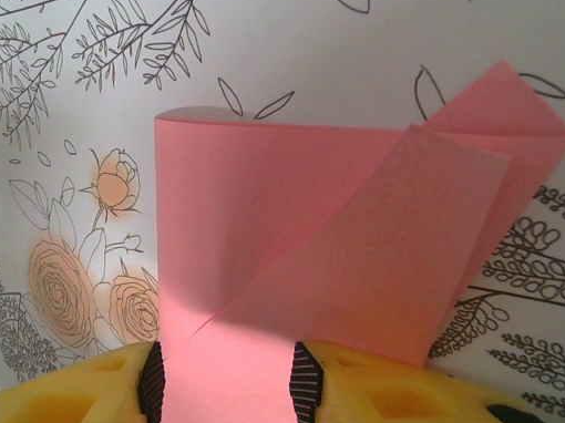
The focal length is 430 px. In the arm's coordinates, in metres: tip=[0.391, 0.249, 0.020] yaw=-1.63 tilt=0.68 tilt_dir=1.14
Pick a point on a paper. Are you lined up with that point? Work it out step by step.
Paper: pixel (312, 229)
Going straight down, the gripper lands at: (249, 346)
Offset right in the image ≈ 0.014 m
Offset up in the image ≈ 0.031 m
Image right, in the arm's axes = (cos(yaw), sin(yaw)) = (cos(-1.63), sin(-1.63)) = (-0.059, -0.998)
Image up, in the arm's axes = (-sin(yaw), cos(yaw)) = (0.998, -0.059)
Move = offset right × image right + offset up × image up = 0.014 × (-0.059, -0.998) + 0.031 × (0.998, -0.059) = (0.030, -0.016) m
Target = tip + move = (0.391, 0.249) + (0.030, -0.016) = (0.421, 0.233) m
Distance to move = √(0.030² + (-0.016)²) = 0.034 m
Lined up (within 0.02 m)? 0.034 ≥ 0.02, so no
